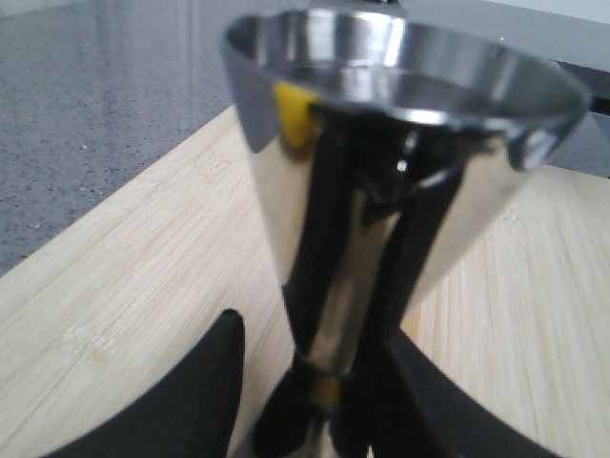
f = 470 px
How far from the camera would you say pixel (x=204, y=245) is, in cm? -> 20 centimetres
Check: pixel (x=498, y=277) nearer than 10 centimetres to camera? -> No
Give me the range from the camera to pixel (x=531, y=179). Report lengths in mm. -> 305 millimetres
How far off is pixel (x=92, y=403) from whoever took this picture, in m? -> 0.14 metres
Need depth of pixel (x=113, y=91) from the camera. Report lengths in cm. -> 38 centimetres
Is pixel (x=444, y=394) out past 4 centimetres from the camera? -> Yes
